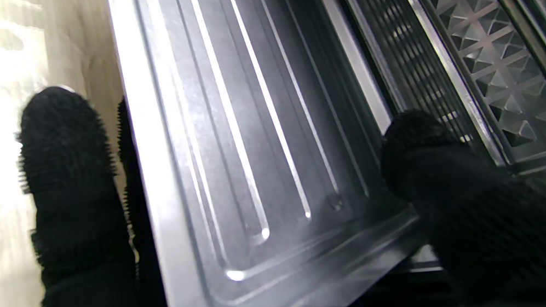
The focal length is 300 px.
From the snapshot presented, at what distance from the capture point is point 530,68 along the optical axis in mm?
197

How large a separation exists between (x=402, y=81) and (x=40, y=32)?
0.26 meters

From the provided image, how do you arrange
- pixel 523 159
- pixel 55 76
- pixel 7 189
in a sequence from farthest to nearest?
pixel 523 159, pixel 55 76, pixel 7 189

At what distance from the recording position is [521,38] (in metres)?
0.20

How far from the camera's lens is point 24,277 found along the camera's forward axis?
0.11 meters

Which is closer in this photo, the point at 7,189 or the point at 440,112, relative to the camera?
the point at 7,189

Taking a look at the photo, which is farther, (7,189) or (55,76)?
(55,76)

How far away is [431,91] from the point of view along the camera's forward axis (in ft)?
0.80

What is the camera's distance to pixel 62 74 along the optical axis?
0.479 ft

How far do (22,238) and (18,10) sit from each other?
110mm

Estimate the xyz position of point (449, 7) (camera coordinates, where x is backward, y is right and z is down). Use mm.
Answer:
(-227, 140, -115)

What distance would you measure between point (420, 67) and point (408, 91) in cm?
2.2

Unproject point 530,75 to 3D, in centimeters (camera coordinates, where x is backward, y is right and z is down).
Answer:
(-19.8, 17.7, -5.3)

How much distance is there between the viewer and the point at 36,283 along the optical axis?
11.6 centimetres

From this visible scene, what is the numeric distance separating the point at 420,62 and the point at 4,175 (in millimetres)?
279

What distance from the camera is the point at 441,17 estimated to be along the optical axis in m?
0.23

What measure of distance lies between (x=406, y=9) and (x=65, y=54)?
25.4 cm

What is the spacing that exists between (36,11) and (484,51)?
0.29 metres

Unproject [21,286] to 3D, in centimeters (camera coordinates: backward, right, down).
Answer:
(-11.3, -9.2, 4.9)

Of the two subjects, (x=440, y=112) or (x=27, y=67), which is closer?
(x=27, y=67)

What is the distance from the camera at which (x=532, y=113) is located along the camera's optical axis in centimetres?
20.2

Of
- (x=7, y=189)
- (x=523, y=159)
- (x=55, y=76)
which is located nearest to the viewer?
(x=7, y=189)

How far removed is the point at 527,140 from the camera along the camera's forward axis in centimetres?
20.7
